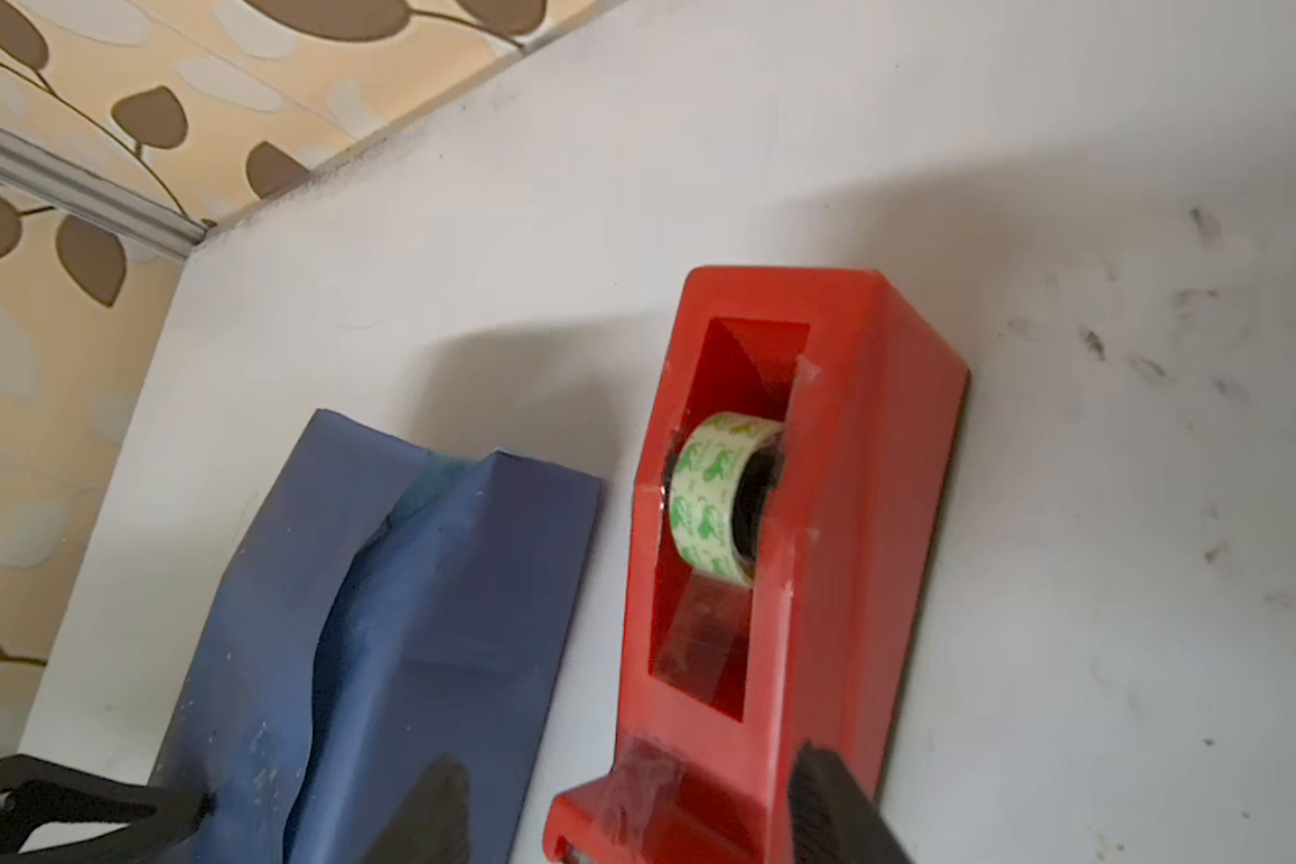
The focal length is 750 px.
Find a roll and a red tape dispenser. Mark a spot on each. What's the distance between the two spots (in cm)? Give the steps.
Roll: at (719, 484), depth ~ 17.2 cm
Red tape dispenser: at (809, 396), depth ~ 17.4 cm
Difference in the image plane ~ 2.8 cm
Depth difference = 17.4 - 17.2 = 0.2 cm
Distance = sqrt(difference in the image plane**2 + depth difference**2) = sqrt(2.8**2 + 0.2**2) = 2.8 cm
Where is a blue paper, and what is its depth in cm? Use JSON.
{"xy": [383, 633], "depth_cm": 23.2}
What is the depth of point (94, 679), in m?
0.56
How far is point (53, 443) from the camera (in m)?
0.73
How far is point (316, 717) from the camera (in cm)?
23.8
